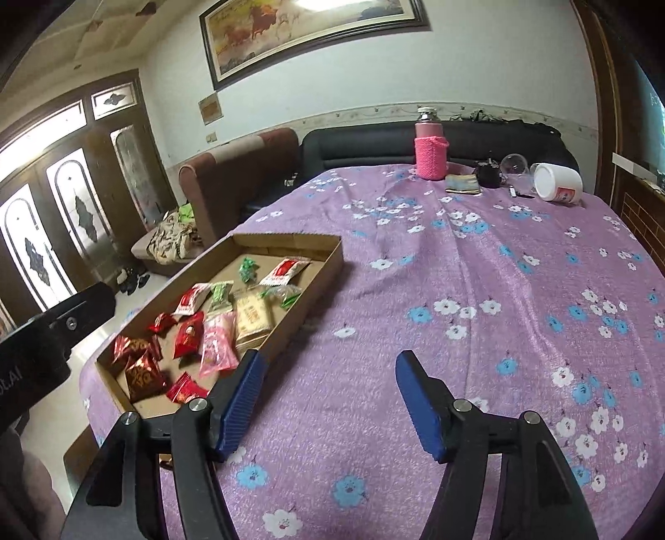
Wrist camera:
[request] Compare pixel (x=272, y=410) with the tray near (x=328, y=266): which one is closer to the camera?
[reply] Pixel (x=272, y=410) is nearer.
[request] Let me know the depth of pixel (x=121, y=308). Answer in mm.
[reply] Estimated at 1923 mm.
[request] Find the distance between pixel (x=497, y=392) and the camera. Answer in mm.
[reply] About 153 mm from the camera.
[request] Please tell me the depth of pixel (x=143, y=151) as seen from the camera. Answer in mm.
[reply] Estimated at 2167 mm.
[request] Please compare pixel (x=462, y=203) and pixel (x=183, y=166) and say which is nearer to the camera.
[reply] The closer one is pixel (x=462, y=203).
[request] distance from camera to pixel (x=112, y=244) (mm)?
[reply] I'd say 2076 mm.
